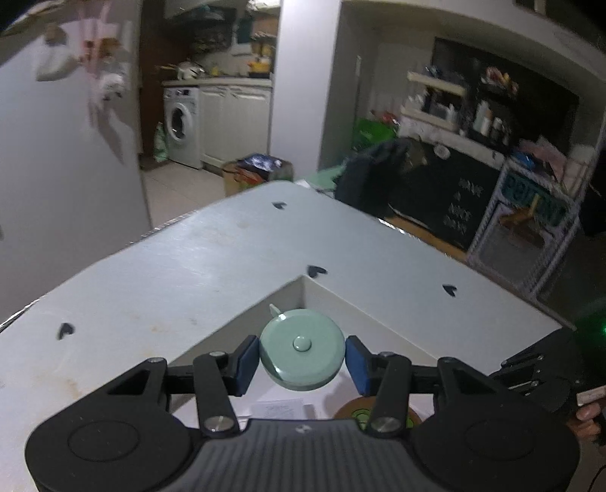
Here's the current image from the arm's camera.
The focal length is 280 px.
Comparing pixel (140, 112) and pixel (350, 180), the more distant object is pixel (140, 112).
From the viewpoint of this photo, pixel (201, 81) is 6.2 ft away.
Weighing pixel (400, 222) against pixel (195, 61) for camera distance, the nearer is pixel (400, 222).
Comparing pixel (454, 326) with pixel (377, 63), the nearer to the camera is pixel (454, 326).
